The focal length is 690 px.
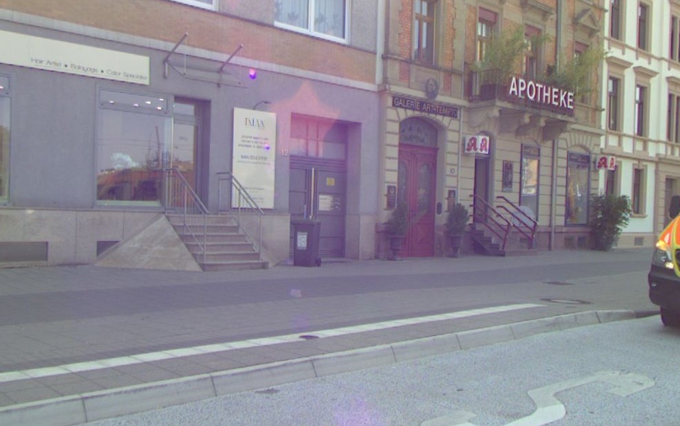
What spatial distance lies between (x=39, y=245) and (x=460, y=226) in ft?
40.7

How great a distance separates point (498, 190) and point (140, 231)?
13209 millimetres

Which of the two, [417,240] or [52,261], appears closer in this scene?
[52,261]

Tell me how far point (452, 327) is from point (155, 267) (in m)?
7.30

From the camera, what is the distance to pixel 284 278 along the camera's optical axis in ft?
39.8

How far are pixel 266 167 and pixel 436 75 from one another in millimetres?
6795

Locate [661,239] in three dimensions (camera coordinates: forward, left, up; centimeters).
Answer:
(952, -423, -34)

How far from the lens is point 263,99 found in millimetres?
16119

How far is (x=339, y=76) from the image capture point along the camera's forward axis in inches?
702

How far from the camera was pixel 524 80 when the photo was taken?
71.7 ft

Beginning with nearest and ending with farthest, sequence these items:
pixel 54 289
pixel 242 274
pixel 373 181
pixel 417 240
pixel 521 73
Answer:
1. pixel 54 289
2. pixel 242 274
3. pixel 373 181
4. pixel 417 240
5. pixel 521 73

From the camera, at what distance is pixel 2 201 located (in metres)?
11.9

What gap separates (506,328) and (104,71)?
939 cm

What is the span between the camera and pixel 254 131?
52.2 feet

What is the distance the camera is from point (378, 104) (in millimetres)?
18998

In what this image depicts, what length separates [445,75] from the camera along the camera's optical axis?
2063 cm

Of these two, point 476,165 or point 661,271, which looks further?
point 476,165

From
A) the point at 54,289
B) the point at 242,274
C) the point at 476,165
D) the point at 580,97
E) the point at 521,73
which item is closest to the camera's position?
the point at 54,289

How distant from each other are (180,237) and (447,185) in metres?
9.89

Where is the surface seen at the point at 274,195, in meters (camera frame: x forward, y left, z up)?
(16.35, 1.60, 0.39)

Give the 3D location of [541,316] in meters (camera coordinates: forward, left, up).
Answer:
(8.27, -2.33, -1.16)

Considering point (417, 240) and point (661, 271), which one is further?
point (417, 240)

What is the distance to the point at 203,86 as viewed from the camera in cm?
1497
